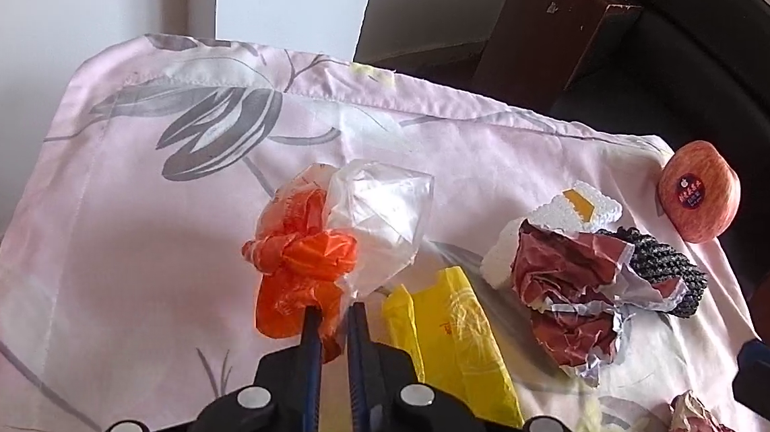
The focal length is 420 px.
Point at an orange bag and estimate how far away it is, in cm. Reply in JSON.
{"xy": [299, 260], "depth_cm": 11.9}
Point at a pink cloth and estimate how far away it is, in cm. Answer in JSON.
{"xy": [120, 299], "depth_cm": 15.1}
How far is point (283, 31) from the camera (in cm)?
56.2
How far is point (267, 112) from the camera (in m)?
0.23
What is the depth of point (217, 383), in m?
0.14
